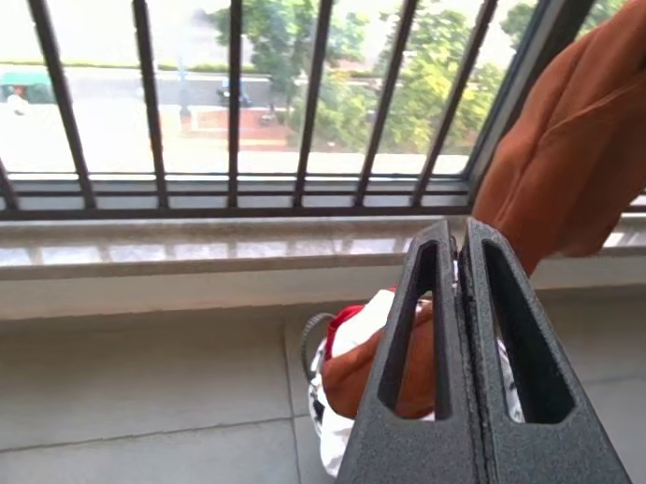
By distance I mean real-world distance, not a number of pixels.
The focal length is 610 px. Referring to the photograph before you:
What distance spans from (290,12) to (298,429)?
0.734 meters

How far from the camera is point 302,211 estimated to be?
112.9 cm

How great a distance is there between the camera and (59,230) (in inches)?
43.35

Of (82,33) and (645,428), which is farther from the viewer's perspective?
(645,428)

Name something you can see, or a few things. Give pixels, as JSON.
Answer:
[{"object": "laundry basket", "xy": [312, 341]}]

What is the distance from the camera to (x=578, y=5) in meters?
0.907

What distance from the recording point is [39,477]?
1.051m

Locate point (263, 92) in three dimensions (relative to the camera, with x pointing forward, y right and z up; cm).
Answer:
(101.3, -9.2, 24.1)

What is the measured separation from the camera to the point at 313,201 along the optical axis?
1132mm

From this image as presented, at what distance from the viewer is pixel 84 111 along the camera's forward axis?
1012 millimetres

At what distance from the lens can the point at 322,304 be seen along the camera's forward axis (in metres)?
1.275

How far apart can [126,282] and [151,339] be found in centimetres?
12.2

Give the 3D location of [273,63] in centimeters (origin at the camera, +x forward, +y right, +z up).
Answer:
(97.2, -7.2, 27.7)

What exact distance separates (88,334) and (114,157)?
1.093ft

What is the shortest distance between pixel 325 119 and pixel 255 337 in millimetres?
451

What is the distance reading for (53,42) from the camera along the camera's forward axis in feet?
2.983
